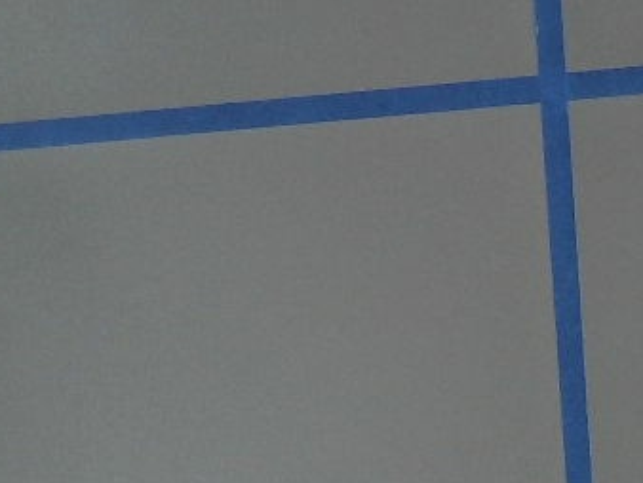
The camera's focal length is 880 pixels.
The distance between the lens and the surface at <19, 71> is 347 millimetres.
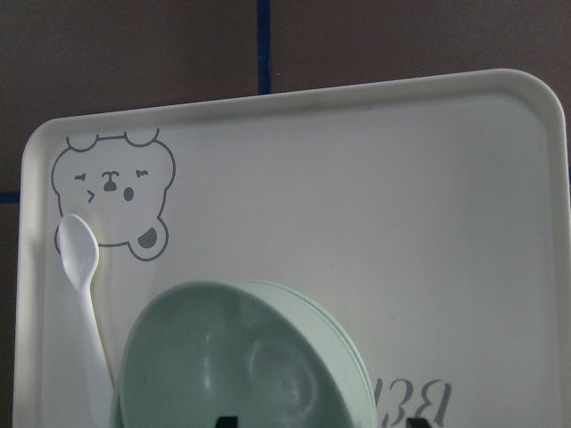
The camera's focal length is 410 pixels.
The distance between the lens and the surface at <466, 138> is 251 millimetres.
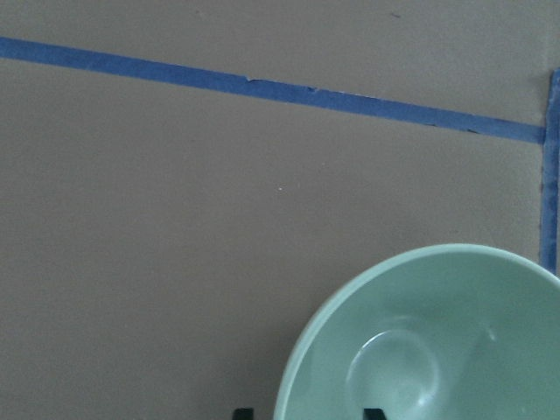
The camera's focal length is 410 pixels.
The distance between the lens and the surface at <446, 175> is 209 millimetres.
